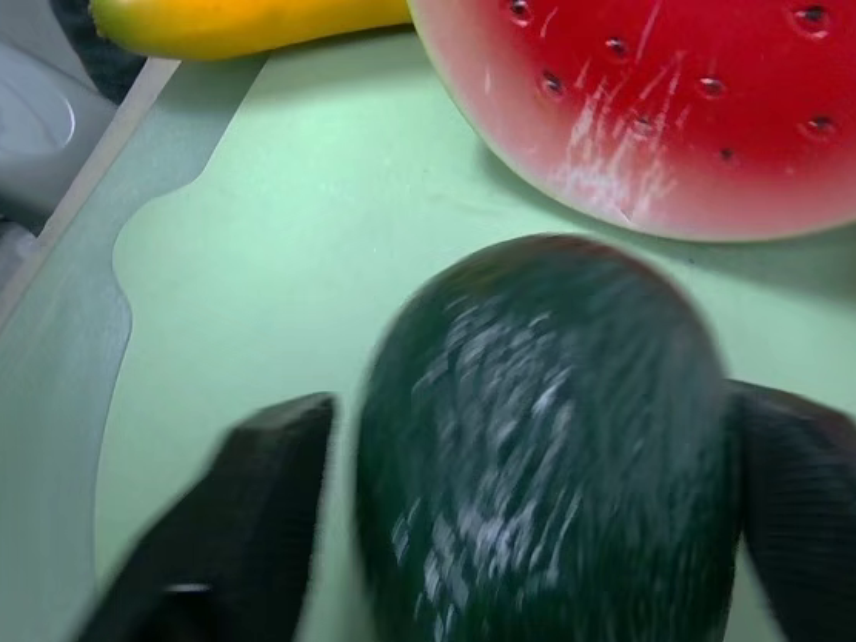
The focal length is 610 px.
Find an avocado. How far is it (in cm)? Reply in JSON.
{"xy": [545, 504], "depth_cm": 6.8}
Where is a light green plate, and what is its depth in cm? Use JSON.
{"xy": [347, 185], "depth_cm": 15.0}
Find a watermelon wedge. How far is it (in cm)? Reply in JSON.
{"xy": [690, 119], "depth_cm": 11.8}
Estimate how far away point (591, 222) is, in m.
0.143
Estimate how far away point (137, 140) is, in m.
0.158
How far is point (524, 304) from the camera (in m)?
0.080
